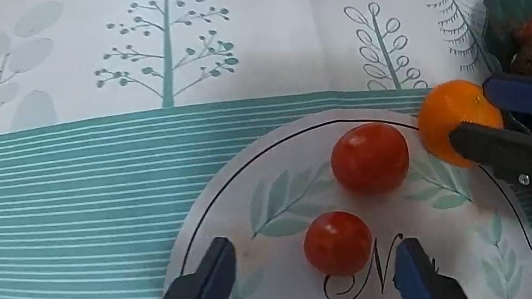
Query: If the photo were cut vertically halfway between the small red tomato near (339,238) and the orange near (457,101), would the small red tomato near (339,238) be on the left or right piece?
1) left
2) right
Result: 1
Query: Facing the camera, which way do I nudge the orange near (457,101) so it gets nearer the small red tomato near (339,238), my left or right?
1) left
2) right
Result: 2
